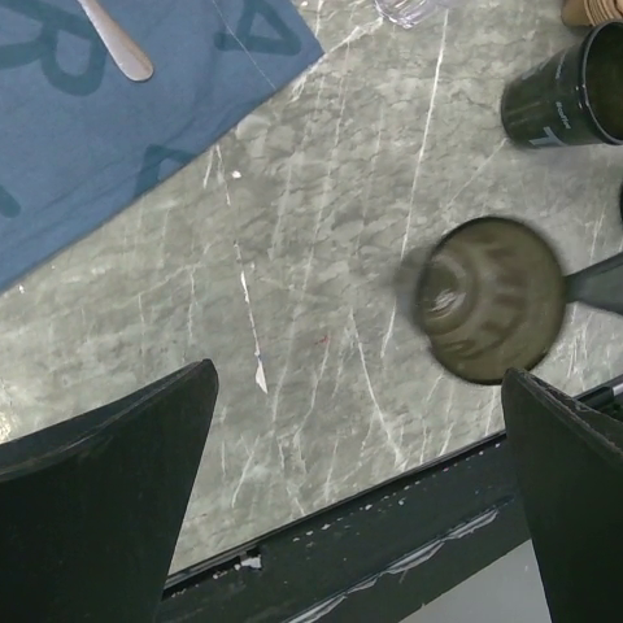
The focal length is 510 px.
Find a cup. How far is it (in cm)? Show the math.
Location: (562, 97)
Endpoints: (577, 45), (580, 144)
Size in pixels = sqrt((580 - 577)**2 + (144 - 45)**2) = 99 px
Physical size ~ 7.0 cm
Depth = focal length * physical size / size in pixels = 510 * 7.0 / 99 = 36.1 cm
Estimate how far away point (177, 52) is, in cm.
31.0
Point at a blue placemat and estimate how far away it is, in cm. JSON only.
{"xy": [69, 139], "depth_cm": 28.5}
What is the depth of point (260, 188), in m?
0.347
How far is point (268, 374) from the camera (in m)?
0.361
